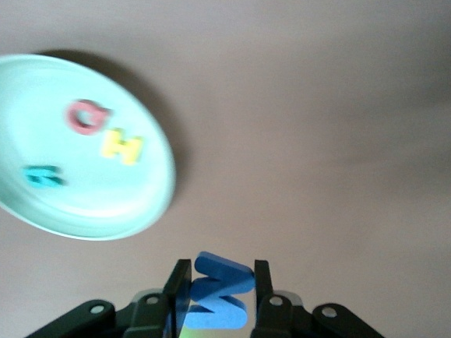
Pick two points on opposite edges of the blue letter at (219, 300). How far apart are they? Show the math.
Actual size ≈ 3.5 cm
Opposite edges: (214, 329), (227, 259)
Apparent size = √((227 − 214)² + (329 − 259)²) = 71 px
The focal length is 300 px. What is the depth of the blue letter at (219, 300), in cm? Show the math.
Depth = focal length × actual size / apparent size = 300 × 3.5 / 71 = 14.8 cm
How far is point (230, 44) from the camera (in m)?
0.251
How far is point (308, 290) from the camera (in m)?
0.423
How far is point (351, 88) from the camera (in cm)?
27.1
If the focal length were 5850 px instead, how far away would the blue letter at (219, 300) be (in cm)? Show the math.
Depth = focal length × actual size / apparent size = 5850 × 3.5 / 71 = 288.4 cm
